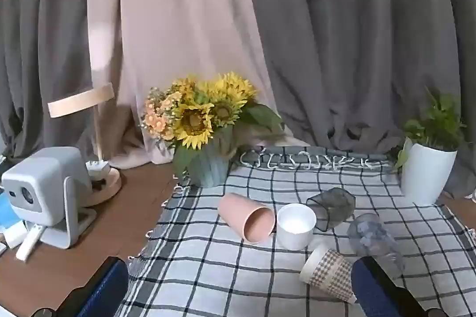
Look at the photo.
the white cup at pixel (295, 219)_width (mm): 62
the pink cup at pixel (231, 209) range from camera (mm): 502
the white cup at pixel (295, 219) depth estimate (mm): 449
